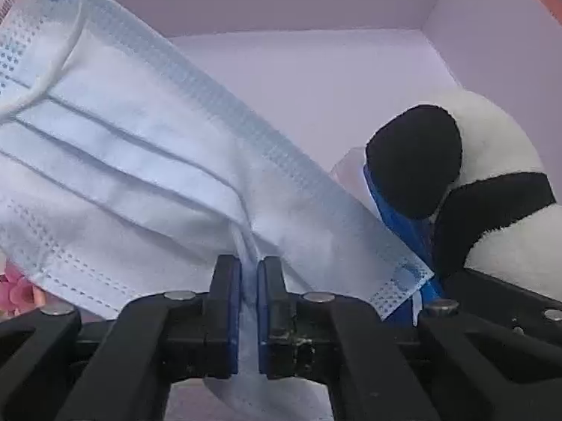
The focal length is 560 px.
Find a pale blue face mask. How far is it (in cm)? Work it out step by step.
Pixel: (110, 167)
Edges: (51, 292), (225, 89)
Apparent size = sqrt((225 - 51)^2 + (292 - 89)^2) = 267 px
True size ≈ 7.9 cm
Depth = focal length * true size / apparent size = 560 * 7.9 / 267 = 16.6 cm
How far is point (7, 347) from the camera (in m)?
0.083
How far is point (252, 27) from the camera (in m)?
0.380
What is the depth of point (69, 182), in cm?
14.8
